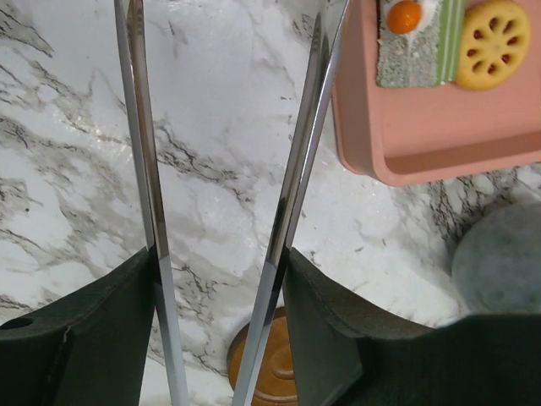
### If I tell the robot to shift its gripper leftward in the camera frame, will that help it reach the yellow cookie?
No.

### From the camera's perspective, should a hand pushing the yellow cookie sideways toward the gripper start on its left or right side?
Right.

